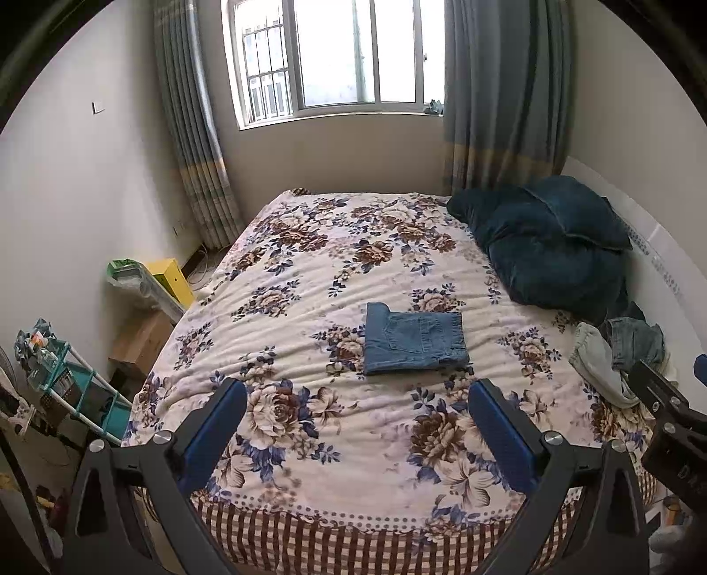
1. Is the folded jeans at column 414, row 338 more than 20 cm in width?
yep
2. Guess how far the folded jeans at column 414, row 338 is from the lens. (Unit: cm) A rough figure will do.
approx. 69 cm
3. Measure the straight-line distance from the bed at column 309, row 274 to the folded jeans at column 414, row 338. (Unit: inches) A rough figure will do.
approx. 17 in
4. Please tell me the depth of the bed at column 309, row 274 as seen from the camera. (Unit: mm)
approx. 942 mm
